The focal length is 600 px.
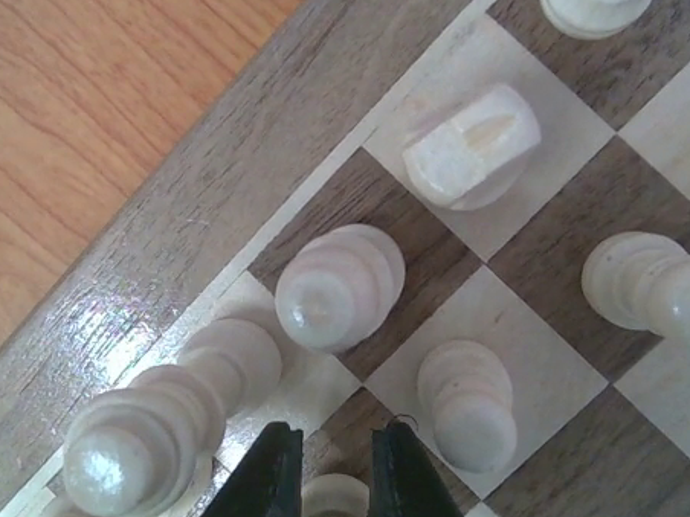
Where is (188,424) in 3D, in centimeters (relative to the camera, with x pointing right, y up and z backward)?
(-1.8, -2.0, -7.0)

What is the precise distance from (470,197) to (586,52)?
0.132ft

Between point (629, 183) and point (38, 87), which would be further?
point (38, 87)

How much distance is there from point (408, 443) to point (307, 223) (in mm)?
43

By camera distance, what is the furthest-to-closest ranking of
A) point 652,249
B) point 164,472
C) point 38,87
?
point 38,87 → point 652,249 → point 164,472

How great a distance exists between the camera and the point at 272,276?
109mm

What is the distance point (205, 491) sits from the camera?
0.11 metres

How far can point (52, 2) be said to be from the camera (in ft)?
0.44

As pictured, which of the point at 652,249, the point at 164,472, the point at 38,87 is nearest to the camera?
the point at 164,472

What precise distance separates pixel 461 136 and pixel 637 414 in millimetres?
66

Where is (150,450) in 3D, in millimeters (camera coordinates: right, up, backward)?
(-21, -21, -65)

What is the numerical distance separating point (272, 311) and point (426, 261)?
29mm

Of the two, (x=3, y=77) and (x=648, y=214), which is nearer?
(x=648, y=214)

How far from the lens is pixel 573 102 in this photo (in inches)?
3.92

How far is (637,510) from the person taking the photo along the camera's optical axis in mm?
104

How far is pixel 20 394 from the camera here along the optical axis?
118mm

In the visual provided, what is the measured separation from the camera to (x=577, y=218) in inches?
3.99

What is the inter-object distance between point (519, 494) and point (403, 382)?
0.093ft

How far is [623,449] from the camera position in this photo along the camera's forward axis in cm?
10.4

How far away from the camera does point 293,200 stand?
107mm

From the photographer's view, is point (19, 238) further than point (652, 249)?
Yes

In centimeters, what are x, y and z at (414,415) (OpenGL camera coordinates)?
(1.2, -2.8, -10.8)

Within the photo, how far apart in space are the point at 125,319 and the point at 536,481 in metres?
0.08
